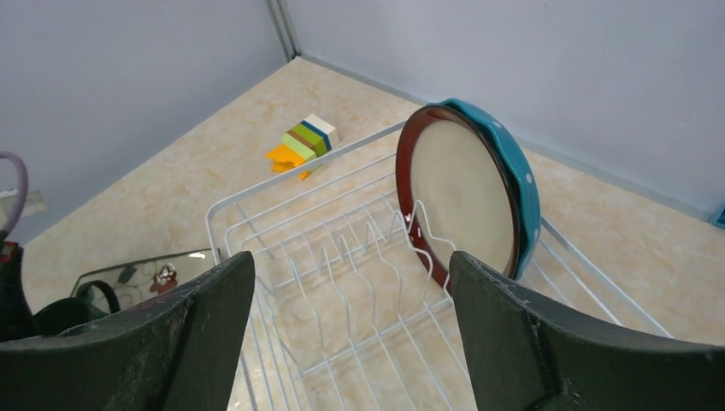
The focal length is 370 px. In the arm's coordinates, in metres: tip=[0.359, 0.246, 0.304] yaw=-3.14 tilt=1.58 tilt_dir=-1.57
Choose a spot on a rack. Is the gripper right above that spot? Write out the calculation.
Rack: at (353, 337)
Spot straight below the gripper: below the image
Offset right in the image ≈ -0.046 m
Offset up in the image ≈ 0.080 m
Image right, in the arm's axes = (cos(yaw), sin(yaw)) = (cos(-3.14), sin(-3.14)) = (-1.000, -0.002)
Image up, in the arm's axes = (-sin(yaw), cos(yaw)) = (0.002, -1.000)
Move = offset right * image right + offset up * image up = -0.046 * (-1.000, -0.002) + 0.080 * (0.002, -1.000) = (0.046, -0.080) m
Target = tip + move = (0.359, 0.246) + (0.046, -0.080) = (0.405, 0.166) m
Distance to move = sqrt(0.046^2 + (-0.080)^2) = 0.092 m
Lined up (within 0.02 m)? 0.092 >= 0.02, so no
